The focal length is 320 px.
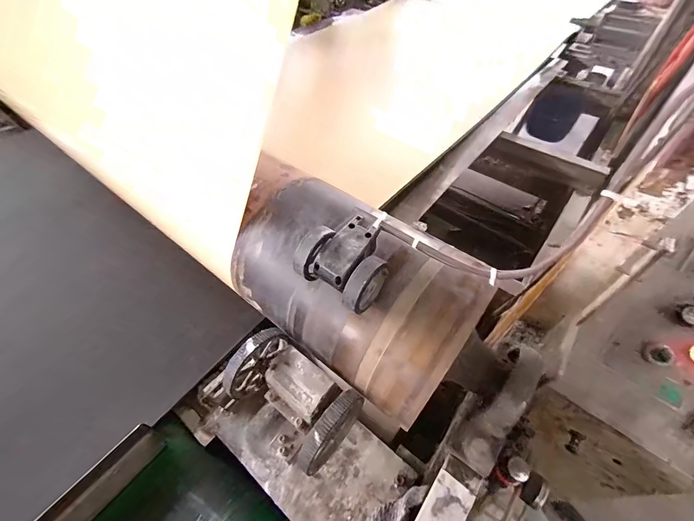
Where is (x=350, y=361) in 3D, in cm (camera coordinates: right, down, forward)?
(0.4, 12.1, 38.9)

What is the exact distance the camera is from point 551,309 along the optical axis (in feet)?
1.566

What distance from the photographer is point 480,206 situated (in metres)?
1.663

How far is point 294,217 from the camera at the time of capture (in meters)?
0.439

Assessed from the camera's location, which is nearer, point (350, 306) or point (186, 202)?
point (350, 306)

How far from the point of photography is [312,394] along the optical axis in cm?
39.8

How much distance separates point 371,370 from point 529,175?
194.1cm

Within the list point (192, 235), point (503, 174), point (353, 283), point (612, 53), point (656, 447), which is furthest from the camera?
point (503, 174)

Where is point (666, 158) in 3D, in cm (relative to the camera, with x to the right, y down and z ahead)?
(28.3, -9.1, 28.8)

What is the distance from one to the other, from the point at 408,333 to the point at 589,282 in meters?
0.252

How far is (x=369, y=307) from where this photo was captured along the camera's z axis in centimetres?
36.8

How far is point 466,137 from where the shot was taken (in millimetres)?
1054

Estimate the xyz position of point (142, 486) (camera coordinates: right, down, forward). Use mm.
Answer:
(-293, 322, 464)

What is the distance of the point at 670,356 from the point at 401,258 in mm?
410

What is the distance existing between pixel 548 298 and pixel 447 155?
0.627 metres

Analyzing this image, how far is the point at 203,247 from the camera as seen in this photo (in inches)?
26.99

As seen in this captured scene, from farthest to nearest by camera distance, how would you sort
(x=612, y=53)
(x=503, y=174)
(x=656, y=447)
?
(x=503, y=174) > (x=612, y=53) > (x=656, y=447)

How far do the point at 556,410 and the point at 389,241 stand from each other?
0.398 meters

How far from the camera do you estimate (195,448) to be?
19.65 inches

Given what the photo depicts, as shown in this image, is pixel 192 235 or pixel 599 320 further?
pixel 192 235

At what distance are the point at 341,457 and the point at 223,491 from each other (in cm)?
17.3

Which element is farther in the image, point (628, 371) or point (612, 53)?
point (612, 53)

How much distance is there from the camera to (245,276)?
464 millimetres
